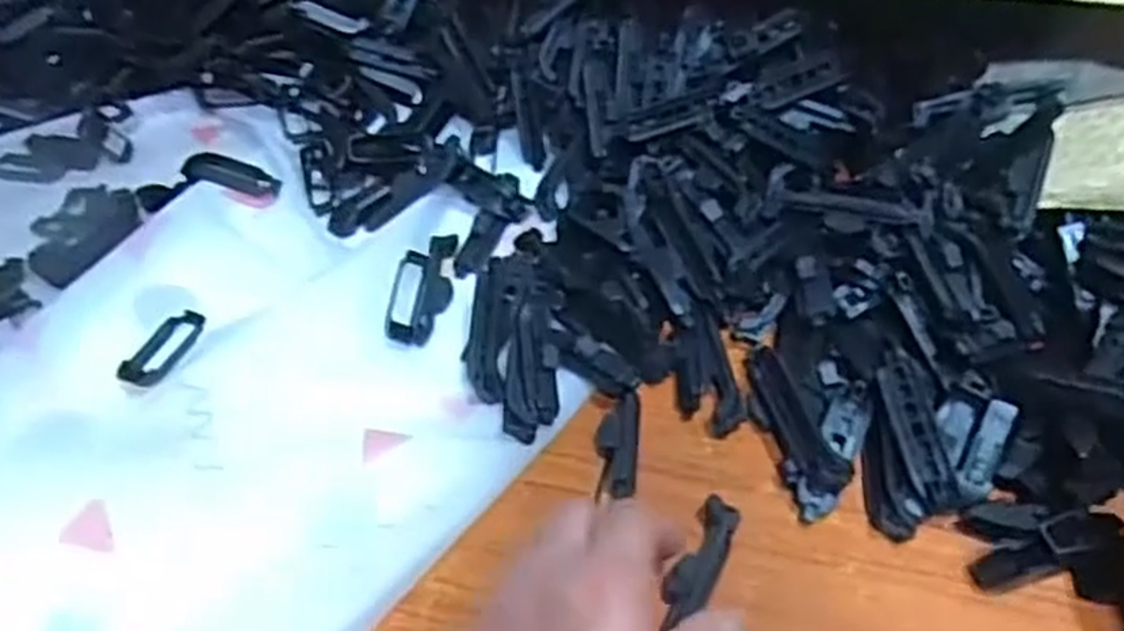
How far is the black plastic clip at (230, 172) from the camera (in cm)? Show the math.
Edges: (184, 163), (281, 186)
True size: about 6.0 cm
Size in pixels = sqrt((281 - 184)^2 + (186 - 163)^2) = 100 px
Focal length: about 990 px
Distance from the camera = focal length * true size / size in pixels = 990 * 6.0 / 100 = 59.4 cm
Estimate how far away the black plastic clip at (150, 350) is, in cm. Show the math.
Edges: (128, 383), (201, 314)
True size: about 5.1 cm
Size in pixels = sqrt((201 - 128)^2 + (383 - 314)^2) = 100 px
Distance from the camera = focal length * true size / size in pixels = 990 * 5.1 / 100 = 50.5 cm
